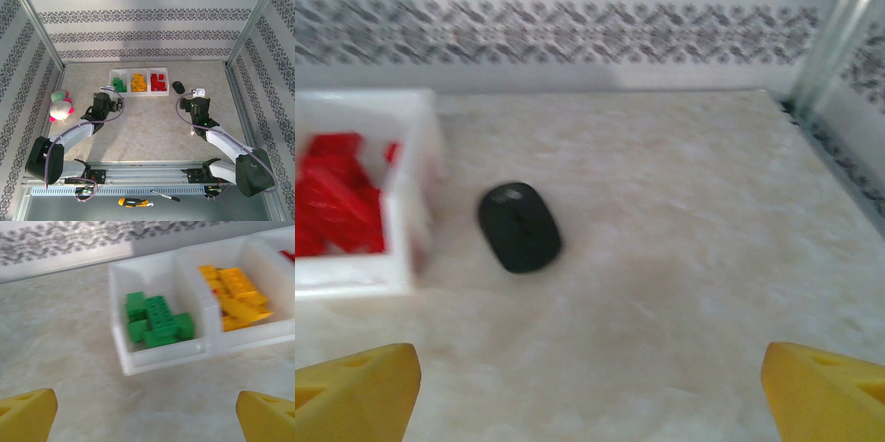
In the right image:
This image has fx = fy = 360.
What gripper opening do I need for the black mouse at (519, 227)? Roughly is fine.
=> ~0.06 m.
